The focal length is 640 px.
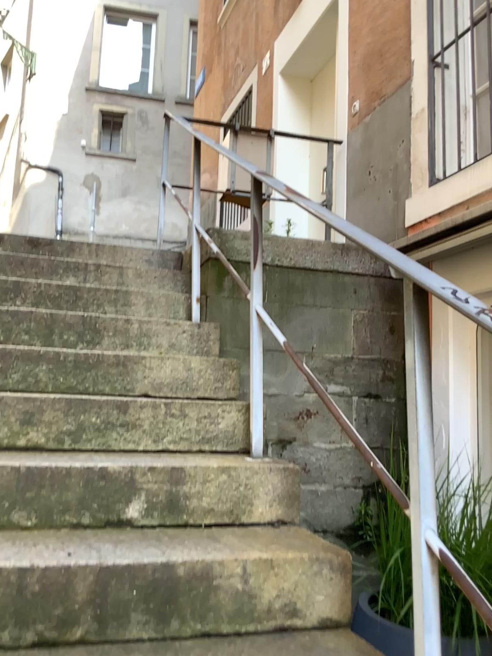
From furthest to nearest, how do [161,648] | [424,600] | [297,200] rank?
[297,200], [161,648], [424,600]

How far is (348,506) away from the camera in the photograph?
10.4ft

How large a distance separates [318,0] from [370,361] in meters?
3.07

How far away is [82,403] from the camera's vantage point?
2.06 metres

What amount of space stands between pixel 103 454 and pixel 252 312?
1.99 feet

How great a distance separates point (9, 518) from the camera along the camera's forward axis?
1.62 metres

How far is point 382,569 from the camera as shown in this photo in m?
2.08

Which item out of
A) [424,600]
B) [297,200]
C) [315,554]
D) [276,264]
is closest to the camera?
[424,600]

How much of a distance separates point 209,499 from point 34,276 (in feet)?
5.53

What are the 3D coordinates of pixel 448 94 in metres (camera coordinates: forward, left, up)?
(3.34, -1.05, 1.21)

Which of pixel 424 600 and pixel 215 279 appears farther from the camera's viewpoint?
pixel 215 279

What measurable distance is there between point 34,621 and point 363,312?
240 cm

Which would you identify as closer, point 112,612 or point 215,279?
point 112,612

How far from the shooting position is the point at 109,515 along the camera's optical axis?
66.8 inches

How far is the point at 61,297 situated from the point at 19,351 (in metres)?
0.60

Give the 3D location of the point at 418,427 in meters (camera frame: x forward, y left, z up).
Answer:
(1.14, -0.30, -0.17)

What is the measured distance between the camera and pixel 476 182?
276cm

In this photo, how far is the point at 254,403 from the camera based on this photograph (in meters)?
2.00

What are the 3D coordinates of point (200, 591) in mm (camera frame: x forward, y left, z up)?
(1444, 102, -588)

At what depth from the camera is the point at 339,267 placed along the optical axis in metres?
3.39

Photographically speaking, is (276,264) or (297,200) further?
(276,264)

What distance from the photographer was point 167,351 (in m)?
2.60

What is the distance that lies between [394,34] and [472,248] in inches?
65.3
